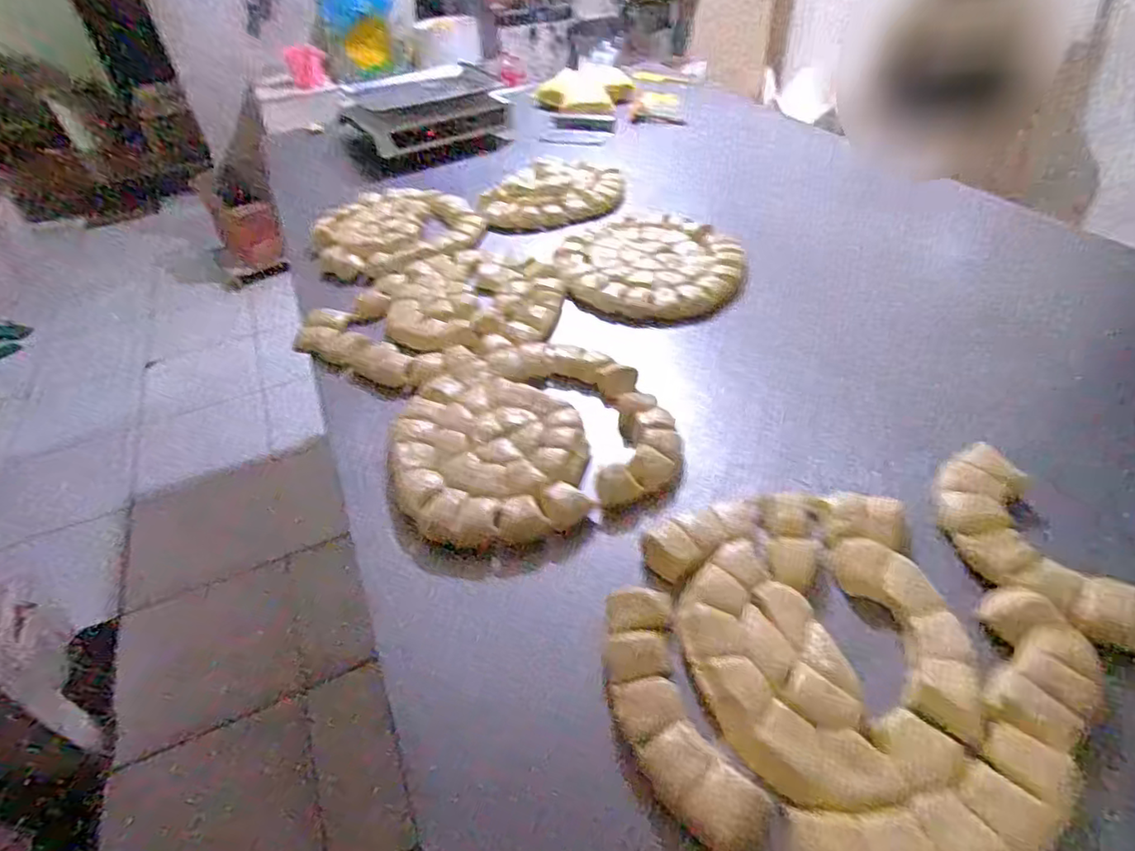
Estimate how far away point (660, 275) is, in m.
0.933
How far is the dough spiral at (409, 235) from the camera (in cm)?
105.7
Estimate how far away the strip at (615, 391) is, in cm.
69.4
